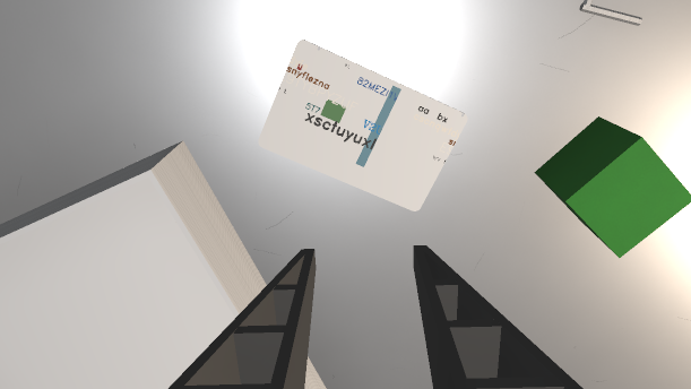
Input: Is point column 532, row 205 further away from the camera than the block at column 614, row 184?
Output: Yes.
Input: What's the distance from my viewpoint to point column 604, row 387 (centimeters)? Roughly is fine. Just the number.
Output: 30
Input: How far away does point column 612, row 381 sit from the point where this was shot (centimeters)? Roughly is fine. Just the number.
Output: 30
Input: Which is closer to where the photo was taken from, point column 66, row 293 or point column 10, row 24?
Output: point column 10, row 24
